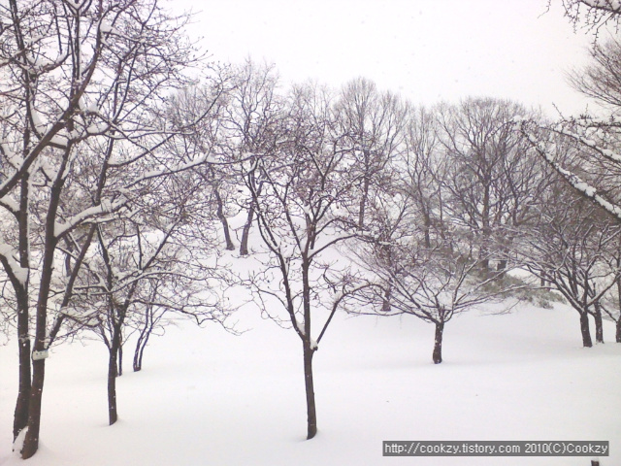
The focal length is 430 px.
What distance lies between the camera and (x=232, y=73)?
24.5 ft

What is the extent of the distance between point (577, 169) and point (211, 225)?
33.4 feet

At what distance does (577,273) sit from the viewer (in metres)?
13.9

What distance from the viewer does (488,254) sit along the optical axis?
1535cm

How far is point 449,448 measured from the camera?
5.77m

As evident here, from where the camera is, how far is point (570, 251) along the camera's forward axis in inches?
518

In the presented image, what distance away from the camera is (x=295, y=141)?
6.65 meters

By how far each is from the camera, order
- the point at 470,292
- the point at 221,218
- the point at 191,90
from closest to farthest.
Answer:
the point at 221,218, the point at 470,292, the point at 191,90

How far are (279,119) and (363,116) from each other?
1703 centimetres

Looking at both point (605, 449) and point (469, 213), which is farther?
point (469, 213)

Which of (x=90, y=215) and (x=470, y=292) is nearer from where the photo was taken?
(x=90, y=215)

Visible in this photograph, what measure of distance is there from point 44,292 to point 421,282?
9.88 metres

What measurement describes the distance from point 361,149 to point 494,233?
12972 mm

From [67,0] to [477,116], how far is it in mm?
22736

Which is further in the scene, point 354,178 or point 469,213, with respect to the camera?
point 469,213

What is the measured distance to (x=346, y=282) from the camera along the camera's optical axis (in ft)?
21.7

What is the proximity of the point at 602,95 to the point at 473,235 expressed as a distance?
9.28m

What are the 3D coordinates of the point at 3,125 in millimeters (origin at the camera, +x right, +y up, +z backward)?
(-5664, 1977, -7852)

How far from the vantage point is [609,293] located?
19.0m

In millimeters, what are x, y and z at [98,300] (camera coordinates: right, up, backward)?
(-4486, -1427, -9008)

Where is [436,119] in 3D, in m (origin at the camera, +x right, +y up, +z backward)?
(7.52, 6.76, -25.47)

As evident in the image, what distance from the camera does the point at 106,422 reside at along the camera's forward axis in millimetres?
8109

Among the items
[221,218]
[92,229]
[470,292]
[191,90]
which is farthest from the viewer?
[191,90]
